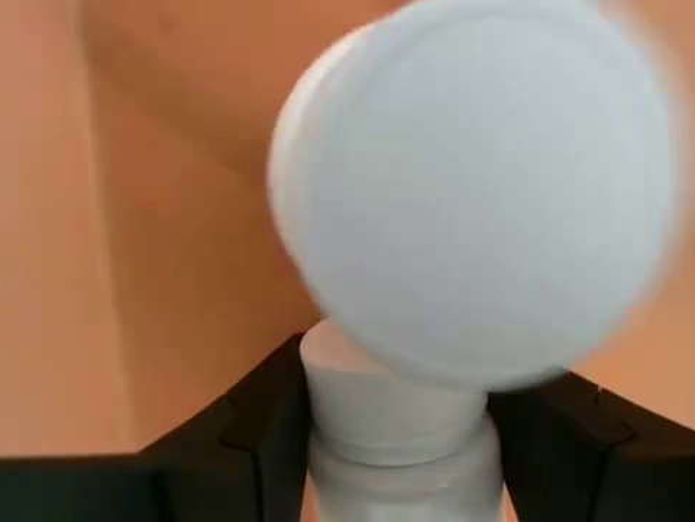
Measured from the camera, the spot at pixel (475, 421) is 8.4 centimetres away.
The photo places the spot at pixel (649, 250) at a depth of 5.9 centimetres.
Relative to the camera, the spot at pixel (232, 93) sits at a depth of 9.4 centimetres.
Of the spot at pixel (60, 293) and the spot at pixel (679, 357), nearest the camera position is the spot at pixel (60, 293).
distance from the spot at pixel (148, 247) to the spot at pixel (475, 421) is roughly 7.6 centimetres
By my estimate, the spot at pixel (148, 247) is 10.2 centimetres from the camera.
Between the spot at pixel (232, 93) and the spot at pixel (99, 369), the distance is 7.0 centimetres.
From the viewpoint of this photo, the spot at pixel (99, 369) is 10.8 centimetres away.
